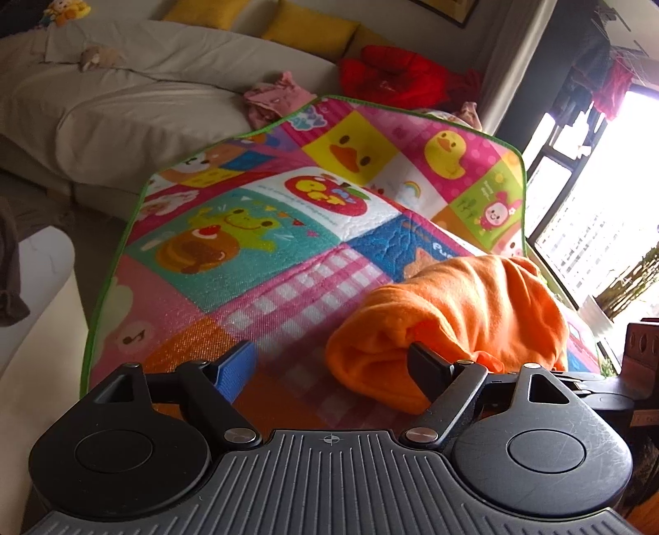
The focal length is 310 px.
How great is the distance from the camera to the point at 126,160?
710mm

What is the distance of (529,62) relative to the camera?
0.879m

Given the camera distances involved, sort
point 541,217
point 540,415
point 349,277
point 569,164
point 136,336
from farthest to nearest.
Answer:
1. point 541,217
2. point 569,164
3. point 349,277
4. point 136,336
5. point 540,415

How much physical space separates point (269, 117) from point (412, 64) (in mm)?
642

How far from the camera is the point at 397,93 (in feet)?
3.241

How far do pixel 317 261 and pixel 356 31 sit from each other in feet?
4.546

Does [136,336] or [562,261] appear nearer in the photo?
[136,336]

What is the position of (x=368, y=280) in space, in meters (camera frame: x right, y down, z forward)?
(0.041, 0.009, 0.325)

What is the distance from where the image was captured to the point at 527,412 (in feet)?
0.205

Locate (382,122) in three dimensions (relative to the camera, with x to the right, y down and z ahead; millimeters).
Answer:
(144, -405, 762)

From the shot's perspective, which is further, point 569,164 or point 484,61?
point 569,164

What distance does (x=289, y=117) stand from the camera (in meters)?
0.810

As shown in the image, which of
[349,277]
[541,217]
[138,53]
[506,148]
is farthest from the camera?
[541,217]

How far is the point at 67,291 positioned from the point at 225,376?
0.336 m

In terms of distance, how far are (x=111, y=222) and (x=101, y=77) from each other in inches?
25.69

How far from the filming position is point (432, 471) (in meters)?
0.049

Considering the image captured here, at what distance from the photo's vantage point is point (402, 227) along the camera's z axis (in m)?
0.477

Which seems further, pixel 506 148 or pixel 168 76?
pixel 168 76

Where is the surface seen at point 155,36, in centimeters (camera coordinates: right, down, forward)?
(-83.1, -112.5, 96.8)

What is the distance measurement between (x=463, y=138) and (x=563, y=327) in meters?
0.566

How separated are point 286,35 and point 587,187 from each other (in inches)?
111.90

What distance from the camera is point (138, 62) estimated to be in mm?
994

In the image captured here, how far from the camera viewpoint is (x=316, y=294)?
0.906 feet
